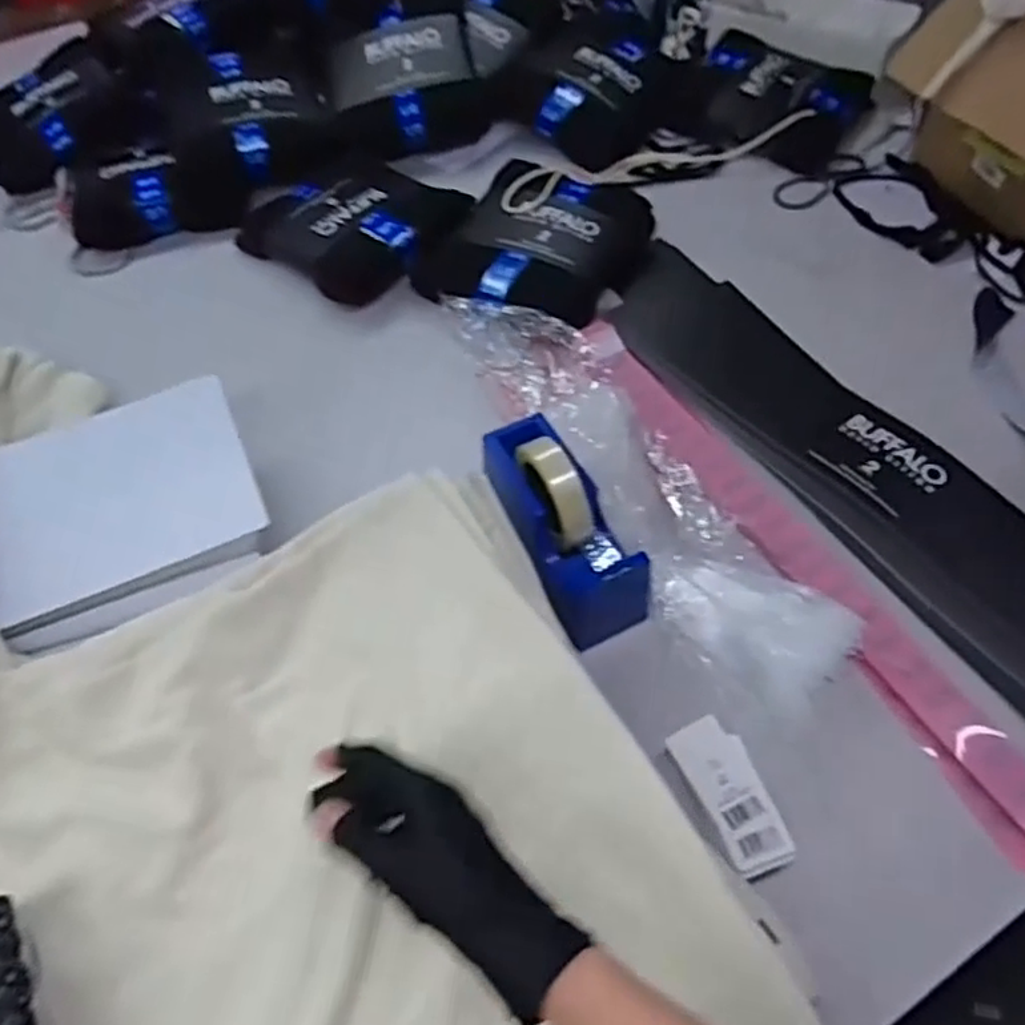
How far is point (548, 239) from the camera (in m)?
0.97
